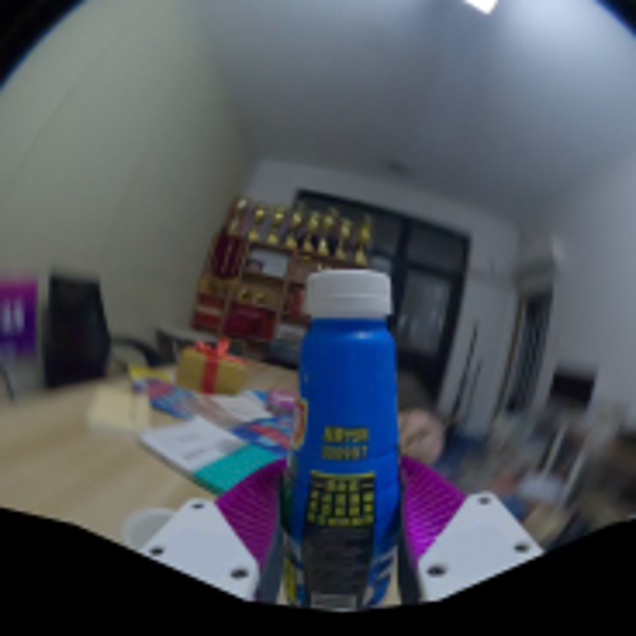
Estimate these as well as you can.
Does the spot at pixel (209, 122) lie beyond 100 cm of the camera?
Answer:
Yes
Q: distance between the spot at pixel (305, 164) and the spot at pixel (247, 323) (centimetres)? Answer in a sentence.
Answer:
As the crow flies, the spot at pixel (305, 164) to the spot at pixel (247, 323) is 213.6 cm.
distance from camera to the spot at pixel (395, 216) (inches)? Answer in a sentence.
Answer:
The distance between the lens and the spot at pixel (395, 216) is 143.2 in.
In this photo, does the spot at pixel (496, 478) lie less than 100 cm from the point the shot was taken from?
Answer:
No
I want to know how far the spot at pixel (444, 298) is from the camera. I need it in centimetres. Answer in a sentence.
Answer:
In this image, the depth of the spot at pixel (444, 298) is roughly 352.1 cm.
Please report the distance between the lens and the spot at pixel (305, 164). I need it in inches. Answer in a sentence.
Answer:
The distance between the lens and the spot at pixel (305, 164) is 139.4 in.
